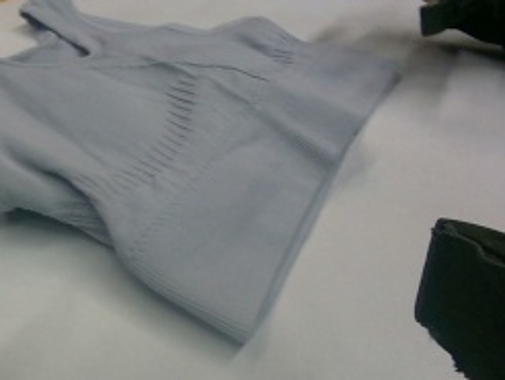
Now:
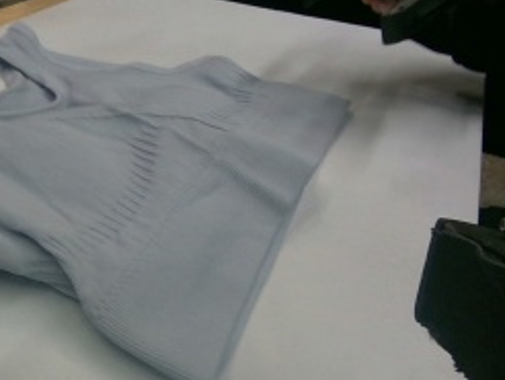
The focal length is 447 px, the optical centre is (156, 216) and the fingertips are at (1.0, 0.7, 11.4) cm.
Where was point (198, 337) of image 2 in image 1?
[237, 285]
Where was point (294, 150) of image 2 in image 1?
[341, 105]
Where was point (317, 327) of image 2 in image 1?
[364, 283]
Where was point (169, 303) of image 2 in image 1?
[206, 249]
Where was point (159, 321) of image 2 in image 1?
[196, 266]
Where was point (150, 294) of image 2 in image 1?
[187, 239]
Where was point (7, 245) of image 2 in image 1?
[38, 185]
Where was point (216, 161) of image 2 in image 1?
[257, 111]
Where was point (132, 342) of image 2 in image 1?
[167, 284]
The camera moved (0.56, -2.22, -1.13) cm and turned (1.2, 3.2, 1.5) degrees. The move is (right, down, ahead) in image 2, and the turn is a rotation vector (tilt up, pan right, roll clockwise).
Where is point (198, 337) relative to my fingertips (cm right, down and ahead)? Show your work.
Same point in image 1: (237, 285)
Lens distortion: small
Without the rotation = (237, 285) rotated by (-1.2, -3.2, -1.5) degrees = (214, 292)
Shift in y = 292 - 337 = -45 px
Pixels from centre = 292 - 216 = 76 px
Depth = (focal length * move down - pixels from centre * move ahead) / shift = (447 * (-2.22) - 76 * (-1.13)) / (-45) = (-992.34 - (-85.88)) / (-45) = -906.46 / (-45) = 20.1 cm
Right of the camera = (x - centre x) * depth / focal length = (198 - 156) * 20.1 / 447 = 1.9 cm
Down from the camera = (y - centre y) * depth / focal length = (337 - 216) * 20.1 / 447 = 5.4 cm
From the fingertips = (right, down, depth) - fingertips = (1.9, 5.4, 20.1) - (1.0, 0.7, 11.4) = (0.9, 4.7, 8.7) cm
Between the fingers? no
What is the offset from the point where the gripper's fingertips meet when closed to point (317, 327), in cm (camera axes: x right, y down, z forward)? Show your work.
Same point in image 1: (364, 283)
Lens distortion: small
Without the rotation = (364, 283) rotated by (-1.2, -3.2, -1.5) degrees = (337, 286)
Shift in y = 286 - 327 = -41 px
Pixels from centre = 286 - 216 = 70 px
Depth = (focal length * move down - pixels from centre * move ahead) / shift = (447 * (-2.22) - 70 * (-1.13)) / (-41) = (-992.34 - (-79.1)) / (-41) = -913.24 / (-41) = 22.3 cm
Right of the camera = (x - centre x) * depth / focal length = (317 - 156) * 22.3 / 447 = 8.0 cm
Down from the camera = (y - centre y) * depth / focal length = (327 - 216) * 22.3 / 447 = 5.5 cm
From the fingertips = (right, down, depth) - fingertips = (8.0, 5.5, 22.3) - (1.0, 0.7, 11.4) = (7.0, 4.8, 10.9) cm
Between the fingers? no
